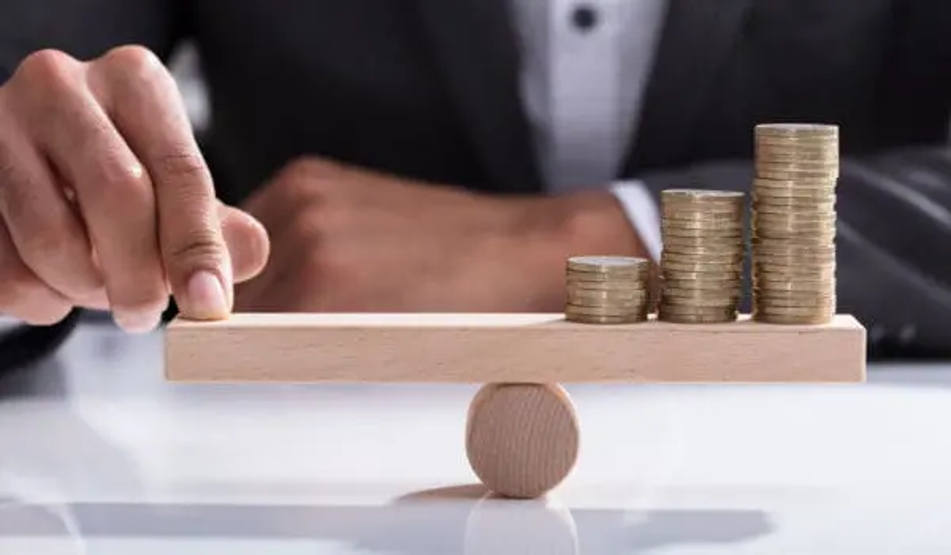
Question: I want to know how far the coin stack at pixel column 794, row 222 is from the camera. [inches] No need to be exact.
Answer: 29 in

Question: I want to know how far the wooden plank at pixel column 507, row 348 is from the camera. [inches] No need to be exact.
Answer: 29 in

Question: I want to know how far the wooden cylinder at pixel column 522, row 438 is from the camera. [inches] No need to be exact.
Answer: 29 in

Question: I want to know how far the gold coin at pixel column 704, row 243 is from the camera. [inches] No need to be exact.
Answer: 29 in

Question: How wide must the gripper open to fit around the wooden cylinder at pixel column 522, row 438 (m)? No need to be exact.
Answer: 0.03 m

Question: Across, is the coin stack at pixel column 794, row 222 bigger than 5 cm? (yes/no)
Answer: no

